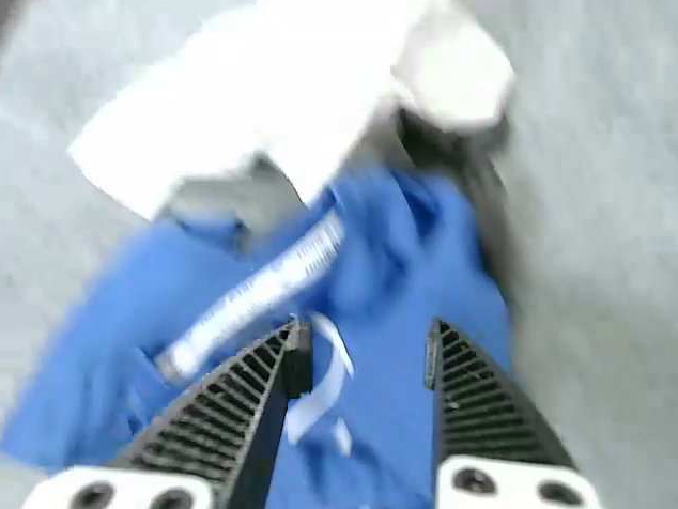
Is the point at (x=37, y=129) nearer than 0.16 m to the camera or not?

No

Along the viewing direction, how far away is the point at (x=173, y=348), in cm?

23.1 cm.

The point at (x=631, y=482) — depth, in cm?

Close to 21.2 cm.

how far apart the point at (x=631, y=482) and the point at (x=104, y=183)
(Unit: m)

~0.321 m

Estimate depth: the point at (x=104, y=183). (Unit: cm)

Estimated at 30.4 cm.

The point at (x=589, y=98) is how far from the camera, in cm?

Around 25.9 cm.

